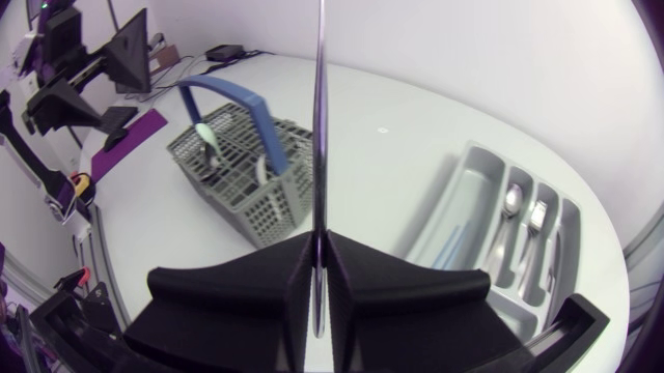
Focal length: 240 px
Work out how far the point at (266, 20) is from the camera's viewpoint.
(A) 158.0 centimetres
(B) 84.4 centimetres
(B)
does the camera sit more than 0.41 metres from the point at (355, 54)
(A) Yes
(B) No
(A)
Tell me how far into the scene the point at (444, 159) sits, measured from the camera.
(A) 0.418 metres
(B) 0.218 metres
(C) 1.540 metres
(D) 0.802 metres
(A)
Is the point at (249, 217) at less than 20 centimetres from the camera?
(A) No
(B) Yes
(A)
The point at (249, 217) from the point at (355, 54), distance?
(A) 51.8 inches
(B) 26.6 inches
(B)
